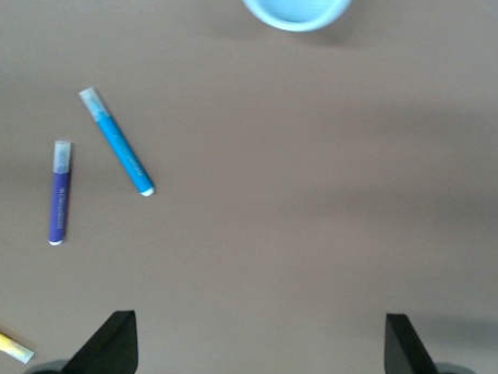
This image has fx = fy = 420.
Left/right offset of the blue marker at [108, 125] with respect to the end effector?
left by 7.3 in
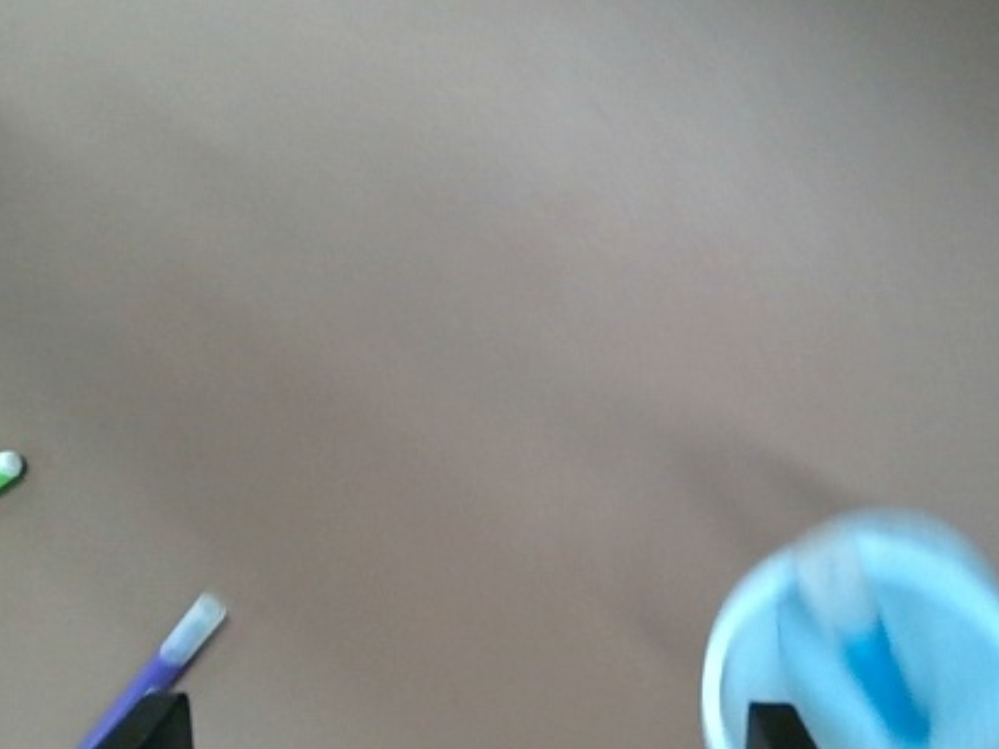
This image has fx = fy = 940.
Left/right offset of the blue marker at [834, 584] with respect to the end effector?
right by 3.6 in
